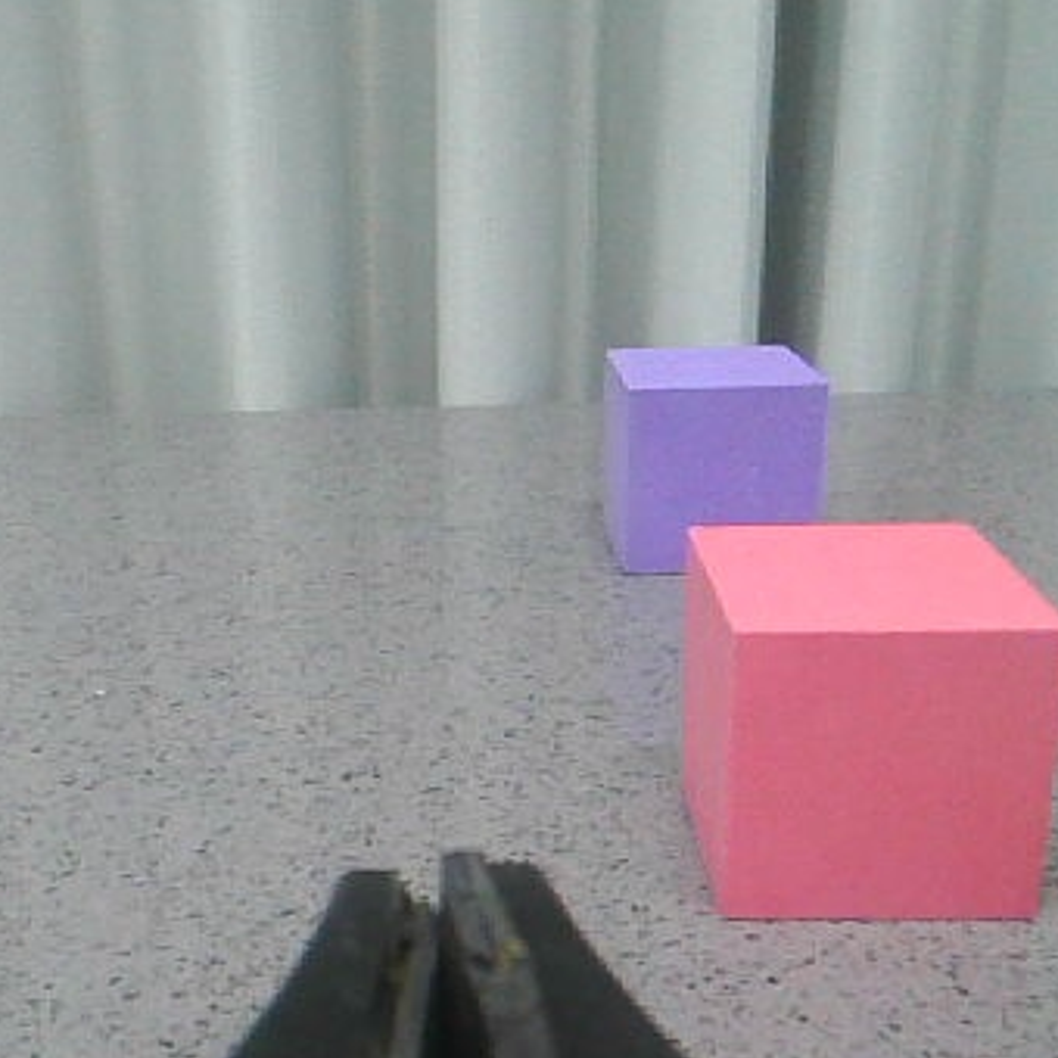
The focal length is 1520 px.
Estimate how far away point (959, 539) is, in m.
0.319
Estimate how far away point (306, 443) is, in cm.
64.8
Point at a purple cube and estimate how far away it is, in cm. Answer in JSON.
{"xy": [717, 427], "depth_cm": 46.4}
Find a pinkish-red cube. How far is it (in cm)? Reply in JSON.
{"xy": [875, 667], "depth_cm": 27.7}
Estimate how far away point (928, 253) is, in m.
0.704
